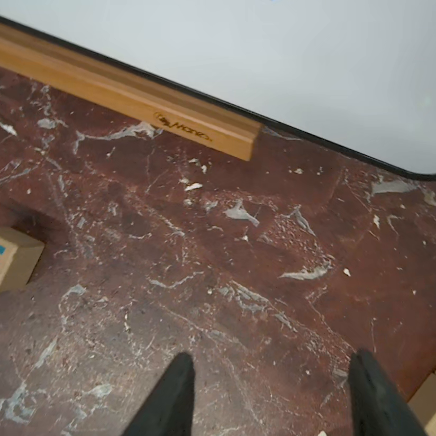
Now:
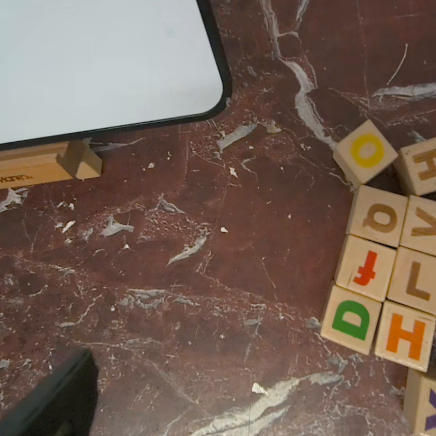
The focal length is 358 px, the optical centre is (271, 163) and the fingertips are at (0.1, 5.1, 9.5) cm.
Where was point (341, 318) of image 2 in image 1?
out of view
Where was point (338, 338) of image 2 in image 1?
out of view
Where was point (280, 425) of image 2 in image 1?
out of view
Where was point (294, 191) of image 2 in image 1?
[428, 271]
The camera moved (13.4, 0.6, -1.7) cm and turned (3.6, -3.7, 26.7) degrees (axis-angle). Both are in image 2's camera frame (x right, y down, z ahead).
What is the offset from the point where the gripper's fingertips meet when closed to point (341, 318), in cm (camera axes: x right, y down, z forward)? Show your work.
Same point in image 1: out of view, so can't triangulate
Estimated depth ≈ 21.3 cm
Right of the camera ≈ 4.2 cm
Down from the camera ≈ 8.6 cm
Offset = (right, down, depth) - fingertips = (4.2, 8.6, 21.3) - (0.1, 5.1, 9.5) = (4.1, 3.5, 11.8) cm
Between the fingers? no
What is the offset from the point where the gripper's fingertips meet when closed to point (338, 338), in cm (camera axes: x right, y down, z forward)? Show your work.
Same point in image 1: out of view, so can't triangulate
Estimated depth ≈ 21.1 cm
Right of the camera ≈ 4.0 cm
Down from the camera ≈ 9.6 cm
Offset = (right, down, depth) - fingertips = (4.0, 9.6, 21.1) - (0.1, 5.1, 9.5) = (3.9, 4.5, 11.6) cm
Between the fingers? no
